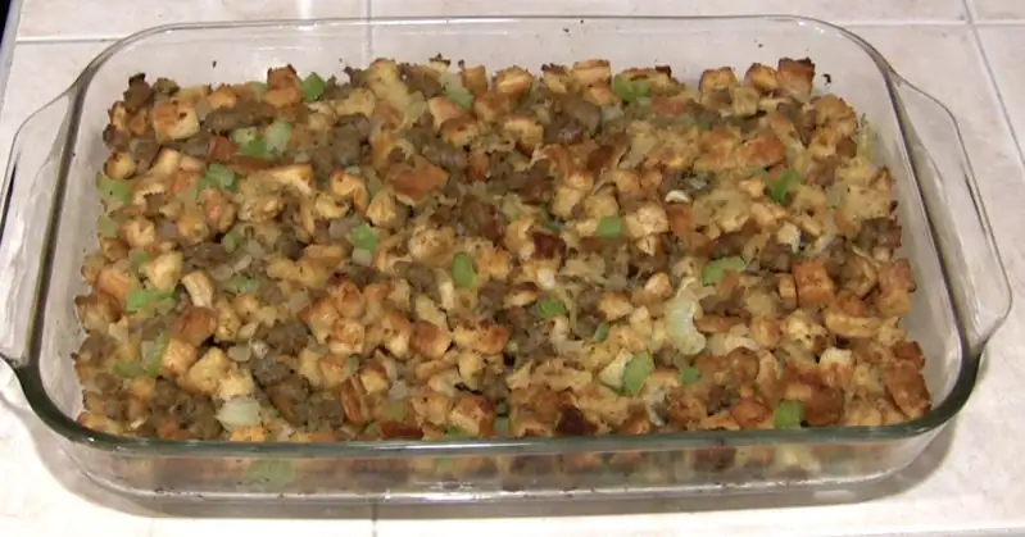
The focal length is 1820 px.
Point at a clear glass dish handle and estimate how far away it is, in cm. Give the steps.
Pixel: (956, 217)
Endpoints: (910, 83), (992, 335)
Apparent span = √((992 - 910)² + (335 - 83)²) = 265 px
Physical span ≈ 10.0 cm
Depth = focal length · physical span / apparent span = 1820 · 10.0 / 265 = 68.7 cm
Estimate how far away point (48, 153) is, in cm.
70.0
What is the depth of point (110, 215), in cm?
69.0
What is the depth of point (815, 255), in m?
0.69
